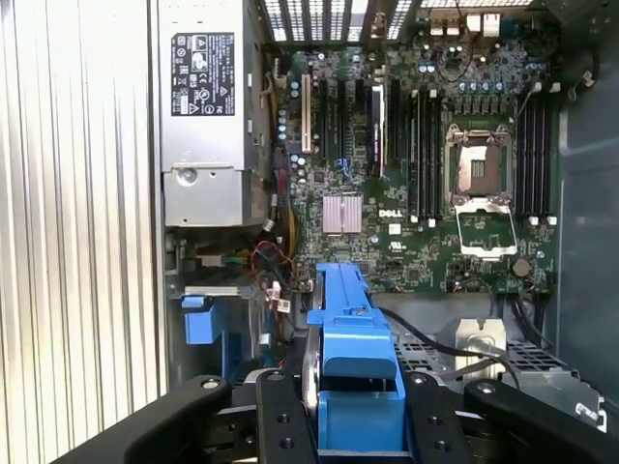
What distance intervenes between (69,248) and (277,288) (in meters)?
0.28

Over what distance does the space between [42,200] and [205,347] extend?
0.30 metres

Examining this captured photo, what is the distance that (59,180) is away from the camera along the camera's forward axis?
19.08 inches

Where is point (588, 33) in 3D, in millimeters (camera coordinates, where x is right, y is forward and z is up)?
(287, 389, 210)

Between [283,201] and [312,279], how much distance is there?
0.12 m

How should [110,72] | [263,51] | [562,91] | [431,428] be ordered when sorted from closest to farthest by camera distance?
[431,428]
[263,51]
[562,91]
[110,72]

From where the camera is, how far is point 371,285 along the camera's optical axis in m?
0.45

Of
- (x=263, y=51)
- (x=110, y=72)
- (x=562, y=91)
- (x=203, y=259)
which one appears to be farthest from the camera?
(x=110, y=72)

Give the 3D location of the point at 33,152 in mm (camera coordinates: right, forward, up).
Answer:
(-350, 481, 108)

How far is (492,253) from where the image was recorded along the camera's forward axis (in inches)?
17.52

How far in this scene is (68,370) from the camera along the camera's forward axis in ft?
1.62

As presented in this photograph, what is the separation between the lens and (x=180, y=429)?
92 millimetres

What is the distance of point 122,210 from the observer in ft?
1.57

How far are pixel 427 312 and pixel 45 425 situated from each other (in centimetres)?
50.9

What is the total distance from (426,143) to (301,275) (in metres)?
0.21

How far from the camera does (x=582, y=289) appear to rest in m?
0.40

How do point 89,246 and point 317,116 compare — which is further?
point 89,246

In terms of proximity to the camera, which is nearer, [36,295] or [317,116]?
[317,116]

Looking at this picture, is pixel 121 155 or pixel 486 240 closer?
pixel 486 240

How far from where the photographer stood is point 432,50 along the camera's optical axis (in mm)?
433

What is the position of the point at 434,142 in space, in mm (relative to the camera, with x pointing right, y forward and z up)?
(144, 437, 109)

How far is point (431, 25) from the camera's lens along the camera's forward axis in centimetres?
41.8

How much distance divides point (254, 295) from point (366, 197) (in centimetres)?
18.5
